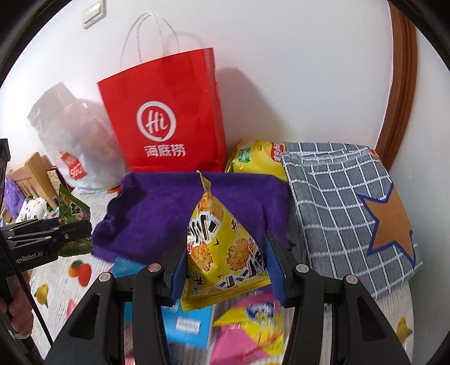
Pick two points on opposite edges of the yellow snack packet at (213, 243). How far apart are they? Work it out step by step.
True span: about 4.4 cm
Opposite edges: (186, 241), (258, 247)
Apparent span = sqrt((258 - 186)^2 + (247 - 241)^2) = 72 px
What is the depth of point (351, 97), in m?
0.302
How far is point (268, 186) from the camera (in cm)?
32.0
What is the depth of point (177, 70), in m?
0.208
